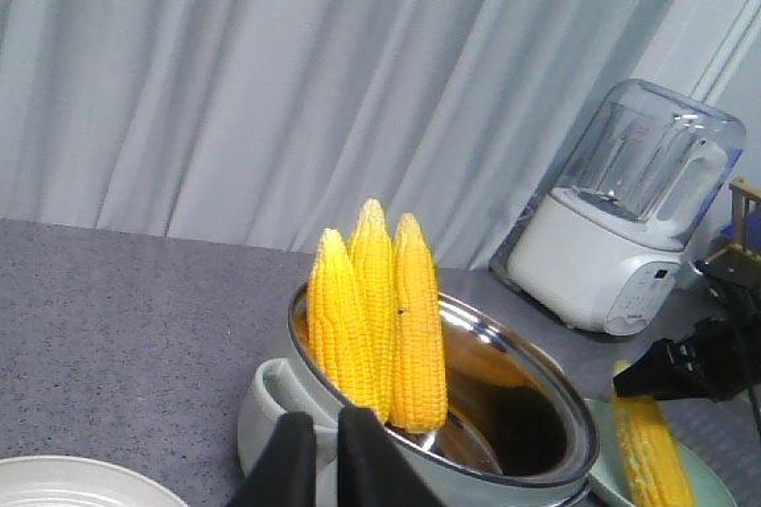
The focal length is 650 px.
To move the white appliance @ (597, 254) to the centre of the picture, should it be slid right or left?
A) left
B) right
A)
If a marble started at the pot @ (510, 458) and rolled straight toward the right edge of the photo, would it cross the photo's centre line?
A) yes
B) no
B)
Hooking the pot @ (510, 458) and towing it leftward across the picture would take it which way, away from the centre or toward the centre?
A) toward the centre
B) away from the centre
A)
